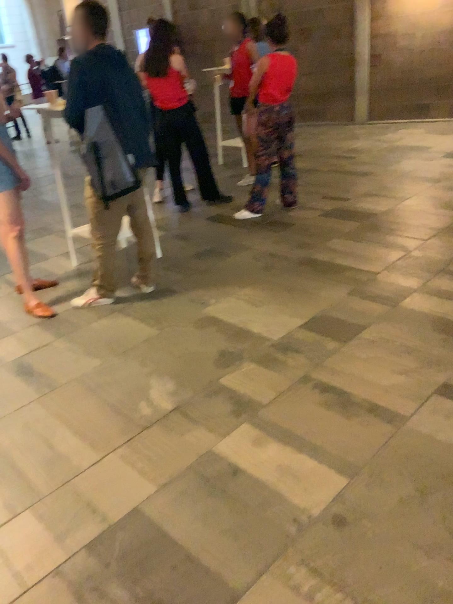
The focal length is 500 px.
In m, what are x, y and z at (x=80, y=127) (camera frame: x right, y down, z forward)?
(-0.83, -0.95, 2.86)

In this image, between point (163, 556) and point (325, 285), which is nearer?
point (163, 556)

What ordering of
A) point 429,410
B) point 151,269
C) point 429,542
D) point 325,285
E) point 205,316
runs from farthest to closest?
point 151,269 > point 325,285 > point 205,316 > point 429,410 > point 429,542

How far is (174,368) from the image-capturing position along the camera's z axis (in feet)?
8.25

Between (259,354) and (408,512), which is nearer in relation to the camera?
(408,512)

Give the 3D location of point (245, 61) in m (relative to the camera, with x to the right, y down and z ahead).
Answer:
(0.17, -2.02, 4.34)

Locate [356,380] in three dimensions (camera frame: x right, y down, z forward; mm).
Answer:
(593, 383, 2279)

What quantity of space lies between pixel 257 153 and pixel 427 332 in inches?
99.3

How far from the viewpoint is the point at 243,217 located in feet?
14.7

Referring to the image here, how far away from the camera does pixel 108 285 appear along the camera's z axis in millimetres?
3252

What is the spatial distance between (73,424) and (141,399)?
1.04 feet

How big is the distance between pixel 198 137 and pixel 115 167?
2215mm

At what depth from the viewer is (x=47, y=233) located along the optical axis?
4.87 metres

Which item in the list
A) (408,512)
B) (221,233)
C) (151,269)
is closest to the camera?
(408,512)

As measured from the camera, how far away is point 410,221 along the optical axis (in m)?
4.01

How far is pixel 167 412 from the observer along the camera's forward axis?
2.21 m

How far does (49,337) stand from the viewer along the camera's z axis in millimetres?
2975

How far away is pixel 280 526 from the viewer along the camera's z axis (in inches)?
63.7

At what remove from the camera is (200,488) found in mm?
1802

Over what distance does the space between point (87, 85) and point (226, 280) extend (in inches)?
57.3

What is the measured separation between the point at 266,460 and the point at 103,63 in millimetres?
2249

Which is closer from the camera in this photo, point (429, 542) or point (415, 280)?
point (429, 542)

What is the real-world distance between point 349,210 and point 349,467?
3.01 meters
